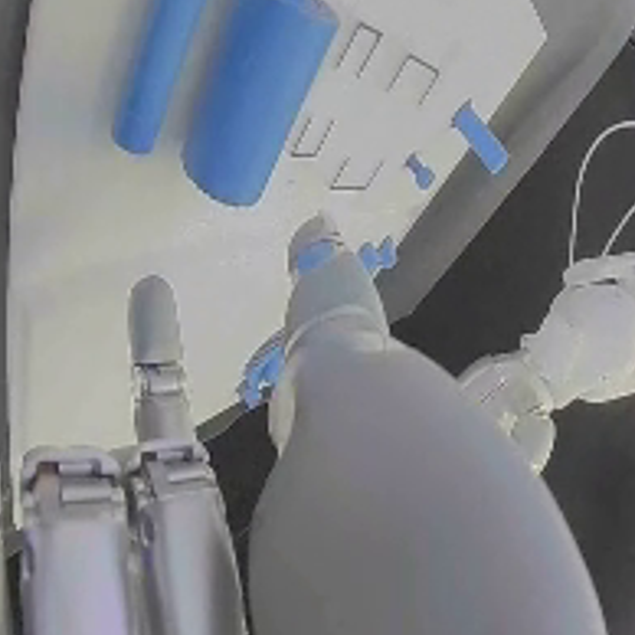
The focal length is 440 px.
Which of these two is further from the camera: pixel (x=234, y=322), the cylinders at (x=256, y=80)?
pixel (x=234, y=322)
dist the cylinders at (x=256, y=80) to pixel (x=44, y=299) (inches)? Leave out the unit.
4.1
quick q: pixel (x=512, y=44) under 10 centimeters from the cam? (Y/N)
N
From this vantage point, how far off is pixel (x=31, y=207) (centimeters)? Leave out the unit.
12.1
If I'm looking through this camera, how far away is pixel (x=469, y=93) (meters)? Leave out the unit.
0.303
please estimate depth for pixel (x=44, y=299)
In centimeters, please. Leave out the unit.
15.0
